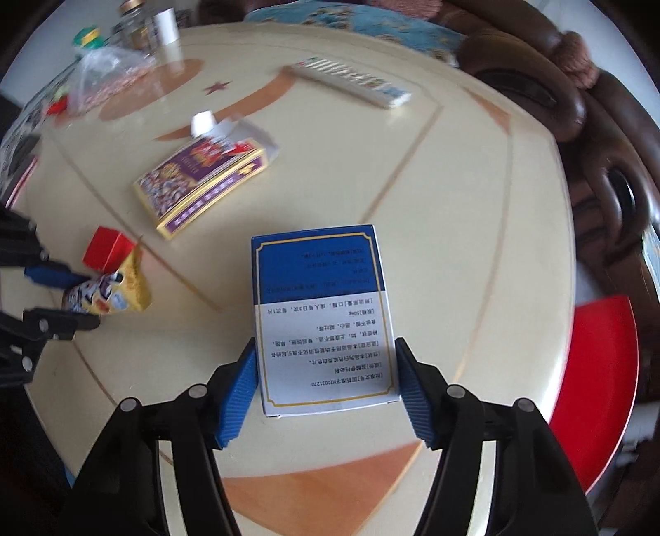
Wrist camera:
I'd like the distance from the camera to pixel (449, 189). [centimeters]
18.4
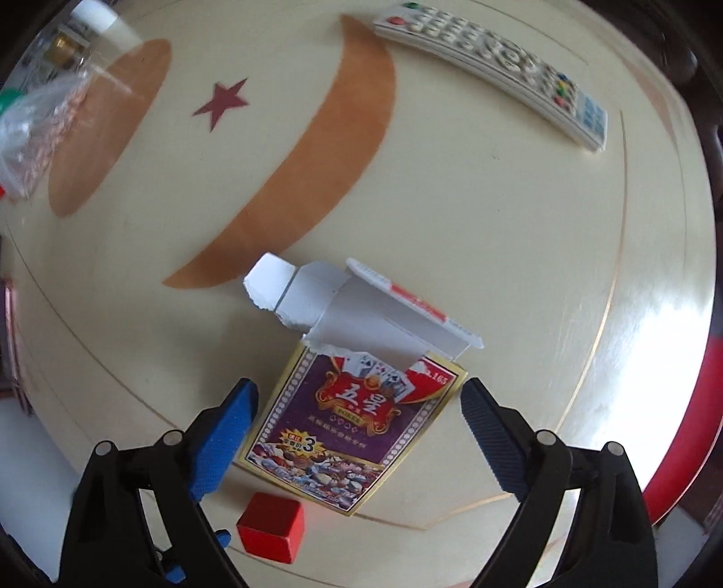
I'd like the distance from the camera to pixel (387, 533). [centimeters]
11.3
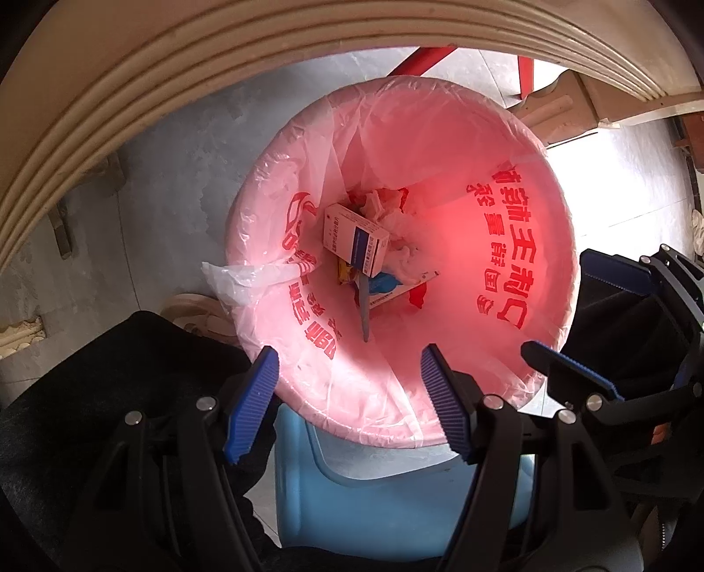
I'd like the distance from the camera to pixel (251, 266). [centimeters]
14.4
